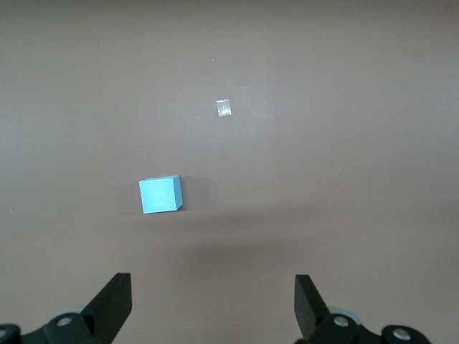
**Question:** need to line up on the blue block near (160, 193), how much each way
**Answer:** 4.6 in left, then 0.0 in up

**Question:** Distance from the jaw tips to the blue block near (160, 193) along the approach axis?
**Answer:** 13.0 in

